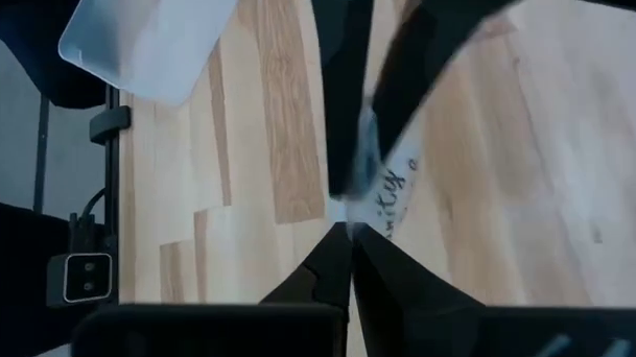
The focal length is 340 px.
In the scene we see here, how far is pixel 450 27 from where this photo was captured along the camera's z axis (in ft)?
0.26

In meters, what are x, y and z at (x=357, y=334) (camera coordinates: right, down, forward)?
(0.030, 0.119, 0.257)

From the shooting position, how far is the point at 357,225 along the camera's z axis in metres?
0.10

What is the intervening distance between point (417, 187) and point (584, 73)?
0.14 m

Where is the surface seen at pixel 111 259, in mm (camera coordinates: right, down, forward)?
(-209, 82, 340)

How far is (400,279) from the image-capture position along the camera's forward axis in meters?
0.07

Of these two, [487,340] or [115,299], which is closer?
[487,340]

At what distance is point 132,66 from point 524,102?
367 millimetres

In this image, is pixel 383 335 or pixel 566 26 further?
pixel 566 26

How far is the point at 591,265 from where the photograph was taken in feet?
0.70

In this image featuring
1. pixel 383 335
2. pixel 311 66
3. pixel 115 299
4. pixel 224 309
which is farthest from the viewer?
pixel 115 299

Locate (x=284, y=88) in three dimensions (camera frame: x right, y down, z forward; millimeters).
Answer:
(-31, -85, 318)

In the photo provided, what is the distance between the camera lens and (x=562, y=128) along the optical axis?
0.23 metres

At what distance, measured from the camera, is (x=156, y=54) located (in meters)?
0.34

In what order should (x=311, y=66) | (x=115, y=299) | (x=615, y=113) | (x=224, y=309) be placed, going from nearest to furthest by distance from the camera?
(x=224, y=309) < (x=615, y=113) < (x=311, y=66) < (x=115, y=299)

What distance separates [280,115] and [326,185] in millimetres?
80

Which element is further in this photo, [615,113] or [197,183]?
[197,183]

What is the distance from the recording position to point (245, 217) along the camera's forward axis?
308 mm

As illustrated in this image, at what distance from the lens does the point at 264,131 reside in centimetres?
31.7

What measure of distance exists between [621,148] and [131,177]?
428 millimetres

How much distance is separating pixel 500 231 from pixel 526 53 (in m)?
0.13

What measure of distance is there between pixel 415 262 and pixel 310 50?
0.914ft

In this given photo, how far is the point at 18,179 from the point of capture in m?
1.74
